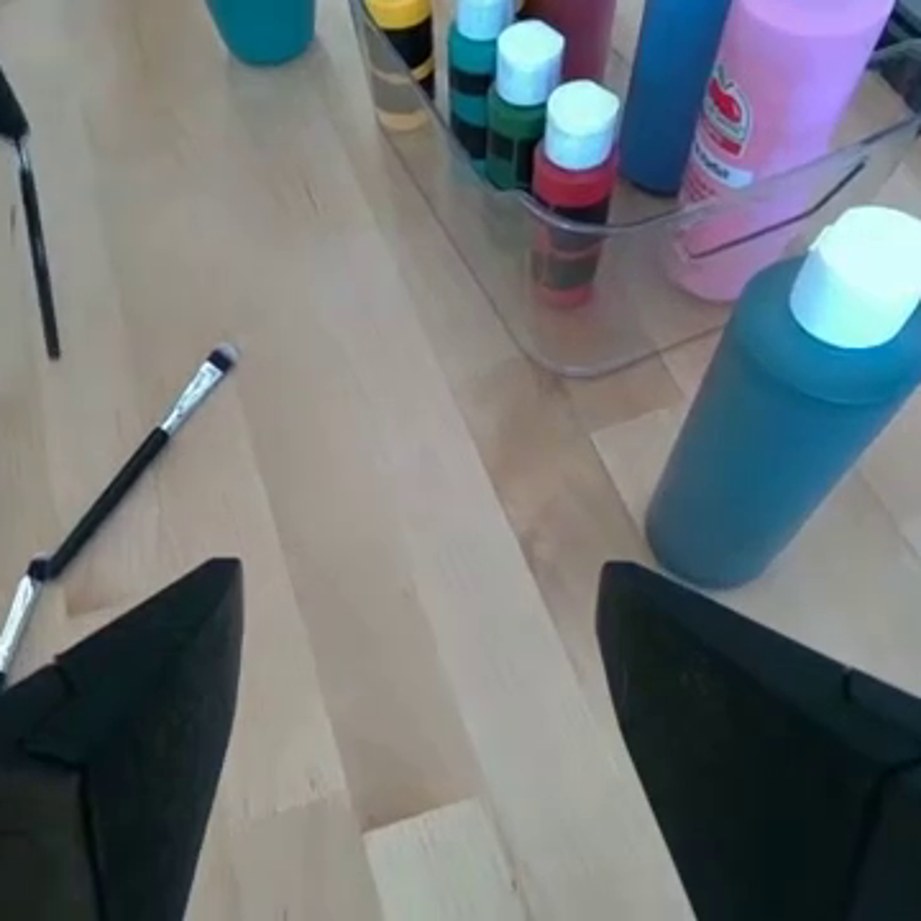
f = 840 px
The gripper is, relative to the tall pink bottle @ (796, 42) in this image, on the left.
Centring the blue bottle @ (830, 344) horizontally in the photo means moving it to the left.
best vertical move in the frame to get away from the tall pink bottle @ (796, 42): down
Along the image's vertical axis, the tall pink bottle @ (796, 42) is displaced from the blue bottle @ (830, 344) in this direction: up.
